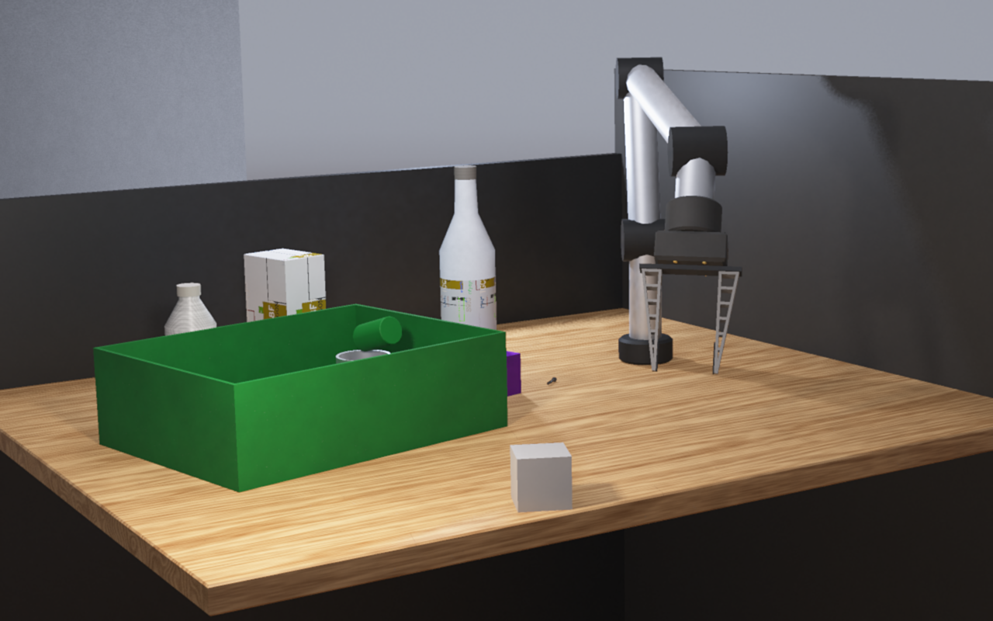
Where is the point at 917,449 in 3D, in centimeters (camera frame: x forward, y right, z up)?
(199.1, 49.5, -16.3)

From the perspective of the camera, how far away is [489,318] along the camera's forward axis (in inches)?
91.05

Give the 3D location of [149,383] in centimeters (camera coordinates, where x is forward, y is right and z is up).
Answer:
(195.0, -40.0, -8.5)

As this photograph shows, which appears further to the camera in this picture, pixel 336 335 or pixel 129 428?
pixel 336 335

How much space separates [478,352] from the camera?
2.056 m

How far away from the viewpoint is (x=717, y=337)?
6.482 ft

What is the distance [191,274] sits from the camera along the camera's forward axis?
8.173 ft

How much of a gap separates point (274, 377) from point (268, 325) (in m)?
0.357

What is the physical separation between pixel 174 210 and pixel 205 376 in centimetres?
65.7

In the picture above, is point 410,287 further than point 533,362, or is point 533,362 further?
point 410,287

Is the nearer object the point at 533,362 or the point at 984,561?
the point at 984,561

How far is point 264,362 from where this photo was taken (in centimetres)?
220.4

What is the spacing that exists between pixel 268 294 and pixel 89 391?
0.952 feet

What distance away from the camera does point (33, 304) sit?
2.377 m

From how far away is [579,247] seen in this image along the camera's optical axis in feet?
9.320

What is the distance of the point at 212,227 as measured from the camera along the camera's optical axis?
2498mm

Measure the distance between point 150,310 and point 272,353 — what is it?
1.103ft
